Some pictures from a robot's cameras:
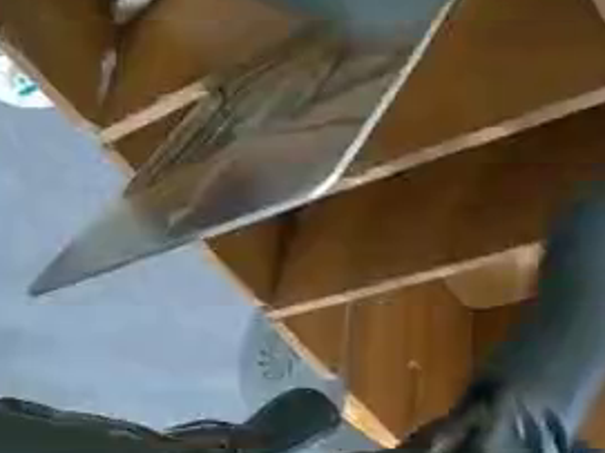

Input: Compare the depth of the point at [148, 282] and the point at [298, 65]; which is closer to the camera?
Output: point at [298, 65]
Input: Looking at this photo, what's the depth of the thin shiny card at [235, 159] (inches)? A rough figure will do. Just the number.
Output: 5
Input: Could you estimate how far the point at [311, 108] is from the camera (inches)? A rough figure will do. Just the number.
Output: 5
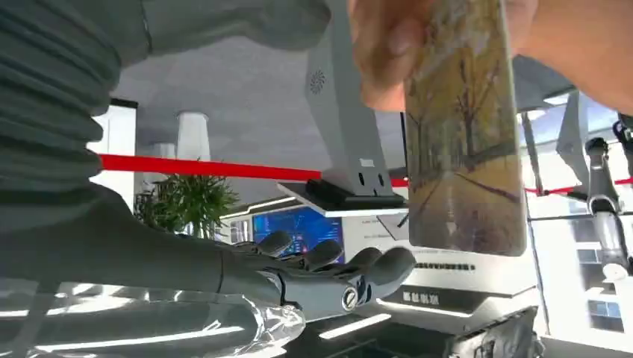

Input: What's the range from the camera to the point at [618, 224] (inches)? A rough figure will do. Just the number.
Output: 55
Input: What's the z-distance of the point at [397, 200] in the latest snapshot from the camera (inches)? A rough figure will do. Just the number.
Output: 48
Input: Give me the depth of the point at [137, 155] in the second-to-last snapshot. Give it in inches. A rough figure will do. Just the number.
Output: 8
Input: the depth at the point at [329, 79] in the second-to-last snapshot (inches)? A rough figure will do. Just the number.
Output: 5
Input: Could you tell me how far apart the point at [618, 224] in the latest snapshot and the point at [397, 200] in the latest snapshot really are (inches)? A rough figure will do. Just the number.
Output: 40
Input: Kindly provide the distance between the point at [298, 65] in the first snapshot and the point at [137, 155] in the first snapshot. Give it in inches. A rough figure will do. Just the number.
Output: 2
